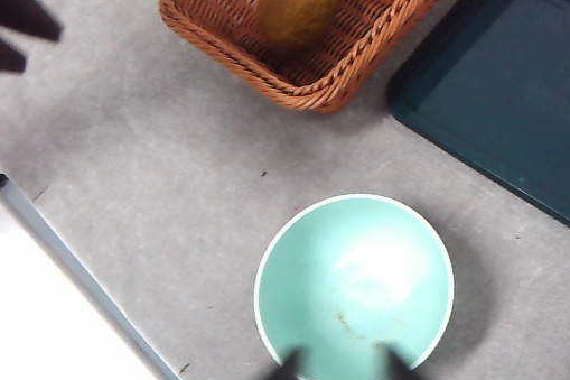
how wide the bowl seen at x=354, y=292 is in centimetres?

Roughly 12.3 cm.

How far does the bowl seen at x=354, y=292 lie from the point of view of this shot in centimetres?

Roughly 35.1 cm.

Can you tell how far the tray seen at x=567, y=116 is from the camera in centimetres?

Roughly 35.5 cm.

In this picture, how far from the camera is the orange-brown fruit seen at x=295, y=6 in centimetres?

Roughly 37.9 cm.

